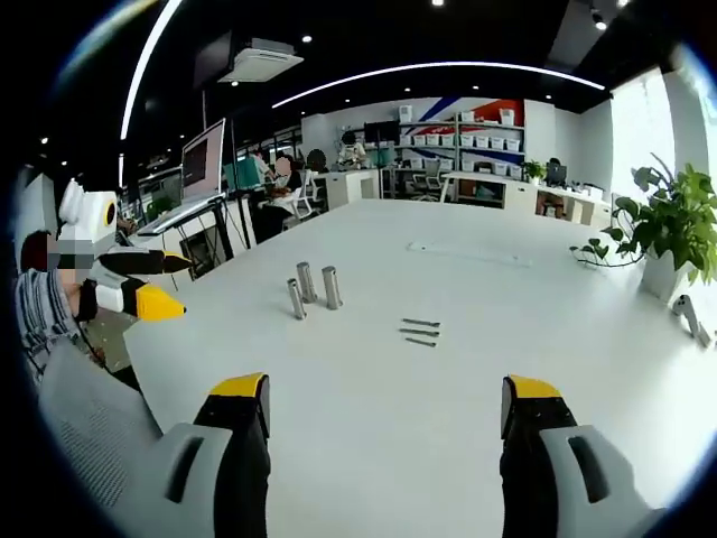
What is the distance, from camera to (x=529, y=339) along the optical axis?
0.867 feet

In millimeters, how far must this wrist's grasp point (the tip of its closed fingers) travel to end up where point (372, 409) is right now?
108

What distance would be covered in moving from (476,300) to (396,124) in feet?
13.462

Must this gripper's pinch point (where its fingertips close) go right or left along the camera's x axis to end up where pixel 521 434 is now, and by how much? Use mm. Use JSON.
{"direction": "right", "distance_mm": 65}

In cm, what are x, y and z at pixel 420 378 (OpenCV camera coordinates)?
(5.2, 11.3, 23.8)

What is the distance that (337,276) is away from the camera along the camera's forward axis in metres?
0.459

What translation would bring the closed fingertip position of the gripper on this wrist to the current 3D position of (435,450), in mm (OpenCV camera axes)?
(50, 92, 35)

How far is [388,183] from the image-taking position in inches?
207.21

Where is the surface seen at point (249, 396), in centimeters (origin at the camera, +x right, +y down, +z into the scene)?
(-7.2, 7.1, 11.1)

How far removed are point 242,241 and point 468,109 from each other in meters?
5.330

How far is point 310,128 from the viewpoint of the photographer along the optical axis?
5389 millimetres

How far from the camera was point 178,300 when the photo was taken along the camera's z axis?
0.399 m

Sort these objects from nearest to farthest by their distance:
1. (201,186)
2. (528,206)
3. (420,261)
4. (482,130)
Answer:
(420,261) < (201,186) < (528,206) < (482,130)

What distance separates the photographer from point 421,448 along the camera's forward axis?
163mm

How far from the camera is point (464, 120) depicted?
411.6cm

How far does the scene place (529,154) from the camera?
3.761 meters

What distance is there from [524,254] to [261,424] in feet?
1.998

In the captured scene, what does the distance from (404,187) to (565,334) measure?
17.639 feet

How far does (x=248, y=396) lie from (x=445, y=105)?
612.3 centimetres

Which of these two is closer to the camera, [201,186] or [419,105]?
[201,186]

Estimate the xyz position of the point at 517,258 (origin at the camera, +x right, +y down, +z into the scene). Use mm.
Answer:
(341, -38, 489)

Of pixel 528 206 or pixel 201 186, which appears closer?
pixel 201 186

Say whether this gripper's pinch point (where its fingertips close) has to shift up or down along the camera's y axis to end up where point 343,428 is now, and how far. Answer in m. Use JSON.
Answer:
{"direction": "down", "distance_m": 0.083}

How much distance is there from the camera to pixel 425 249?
559mm

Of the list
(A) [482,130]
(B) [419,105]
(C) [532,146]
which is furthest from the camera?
(B) [419,105]

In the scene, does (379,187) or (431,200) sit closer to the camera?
(379,187)
